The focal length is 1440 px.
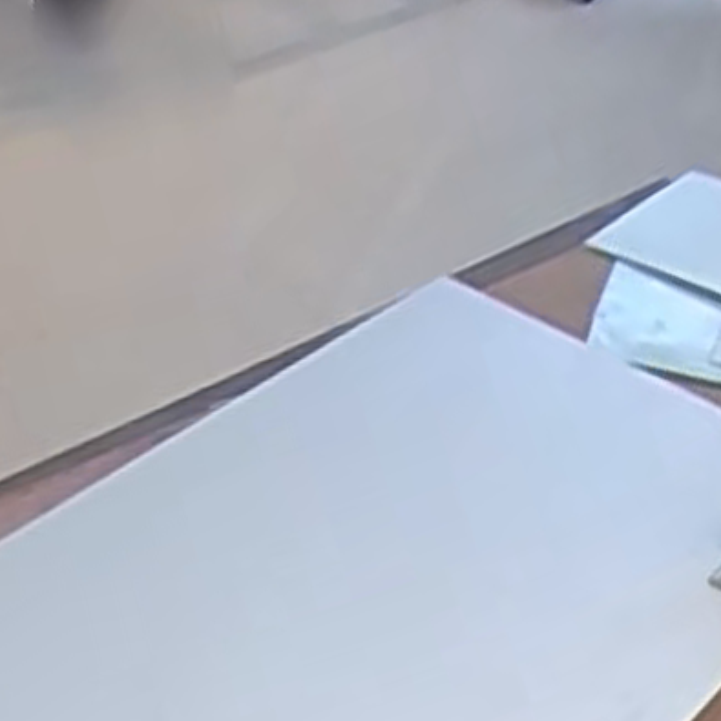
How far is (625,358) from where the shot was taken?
34.73 inches

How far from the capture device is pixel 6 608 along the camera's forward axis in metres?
0.69

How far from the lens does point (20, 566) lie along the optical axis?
0.69 meters

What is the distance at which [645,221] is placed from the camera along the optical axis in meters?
1.04

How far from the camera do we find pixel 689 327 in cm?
90.7

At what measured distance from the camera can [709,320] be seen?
3.000 feet

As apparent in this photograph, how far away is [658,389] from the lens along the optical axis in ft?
2.70
